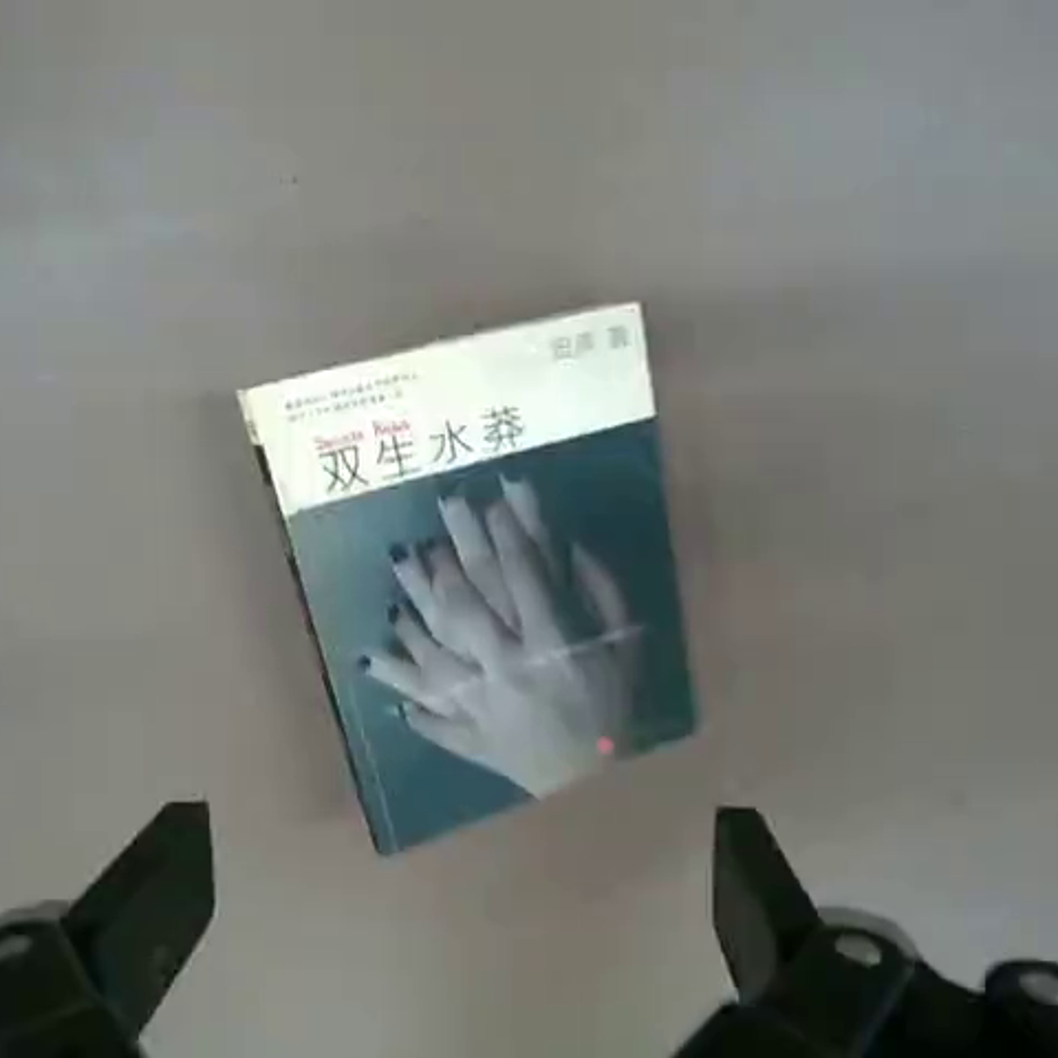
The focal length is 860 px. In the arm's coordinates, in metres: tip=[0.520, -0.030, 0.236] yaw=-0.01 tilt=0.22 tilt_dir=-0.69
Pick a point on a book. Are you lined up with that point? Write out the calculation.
Book: pixel (468, 483)
Spot straight below the gripper: (416, 536)
Gap right in the picture ≈ 0.023 m
Gap up in the picture ≈ 0.020 m
Picture right, in the arm's axes = (cos(yaw), sin(yaw)) = (cos(-0.01), sin(-0.01)) = (1.000, -0.010)
Picture up, in the arm's axes = (-sin(yaw), cos(yaw)) = (0.010, 1.000)
Move = gap right × picture right + gap up × picture up = 0.023 × (1.000, -0.010) + 0.020 × (0.010, 1.000) = (0.023, 0.020) m
Target = tip + move = (0.520, -0.030) + (0.023, 0.020) = (0.543, -0.010) m
Distance to move = √(0.023² + 0.020²) = 0.030 m
Lined up (within 0.02 m)? 0.030 ≥ 0.02, so no
